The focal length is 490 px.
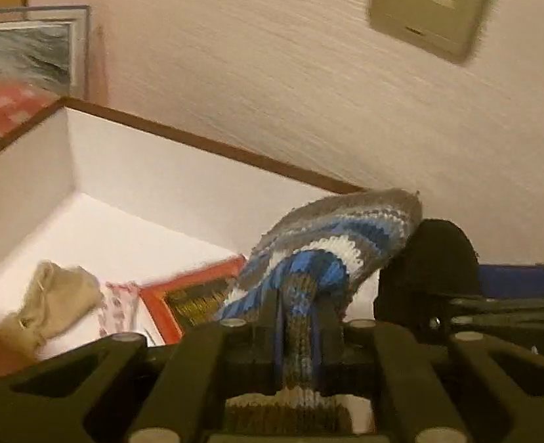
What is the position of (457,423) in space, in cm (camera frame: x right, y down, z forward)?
(2.7, 3.1, 6.5)

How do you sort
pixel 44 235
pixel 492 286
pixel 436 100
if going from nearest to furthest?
1. pixel 492 286
2. pixel 436 100
3. pixel 44 235

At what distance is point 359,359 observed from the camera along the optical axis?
0.095m

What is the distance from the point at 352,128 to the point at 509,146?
0.130m

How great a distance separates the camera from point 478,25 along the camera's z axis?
0.293 metres

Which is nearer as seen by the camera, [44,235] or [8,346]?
[8,346]

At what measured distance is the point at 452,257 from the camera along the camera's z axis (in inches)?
8.50

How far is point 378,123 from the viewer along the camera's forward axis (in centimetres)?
37.8

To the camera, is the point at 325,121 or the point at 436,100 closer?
the point at 436,100

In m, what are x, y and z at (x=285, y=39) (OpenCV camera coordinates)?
(0.011, -0.153, 0.393)

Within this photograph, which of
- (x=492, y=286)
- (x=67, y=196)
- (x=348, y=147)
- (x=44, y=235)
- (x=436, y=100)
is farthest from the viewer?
(x=67, y=196)

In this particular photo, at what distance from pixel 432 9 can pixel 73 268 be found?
14.21 inches

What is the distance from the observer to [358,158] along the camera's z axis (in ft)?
1.328

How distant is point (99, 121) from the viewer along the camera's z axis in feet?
1.442

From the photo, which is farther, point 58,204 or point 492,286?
point 58,204

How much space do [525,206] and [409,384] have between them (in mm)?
308

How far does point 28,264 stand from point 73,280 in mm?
67

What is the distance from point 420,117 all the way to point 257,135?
6.48 inches

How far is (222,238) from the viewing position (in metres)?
0.478

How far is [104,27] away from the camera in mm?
525

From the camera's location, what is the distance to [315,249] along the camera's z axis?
6.12 inches

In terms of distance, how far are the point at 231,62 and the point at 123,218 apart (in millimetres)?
194

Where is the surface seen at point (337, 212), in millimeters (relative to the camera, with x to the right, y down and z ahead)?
(24, -3, 178)
